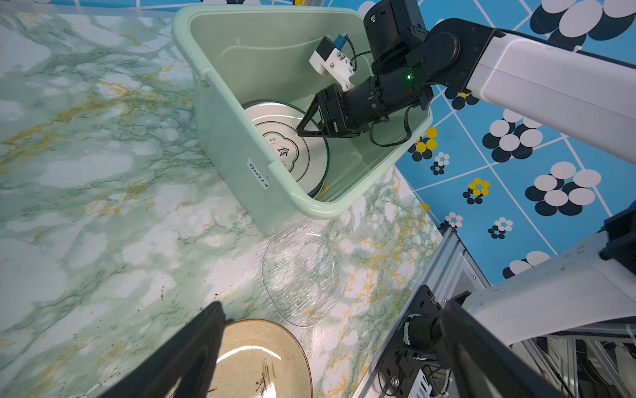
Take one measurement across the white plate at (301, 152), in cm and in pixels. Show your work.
Physical span: about 16.3 cm
Edge pixels: (265, 101), (324, 178)
Span in pixels = sqrt((324 - 265)^2 + (178 - 101)^2) = 97 px
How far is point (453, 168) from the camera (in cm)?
58.1
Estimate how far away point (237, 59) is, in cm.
30.6
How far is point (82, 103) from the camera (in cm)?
30.8
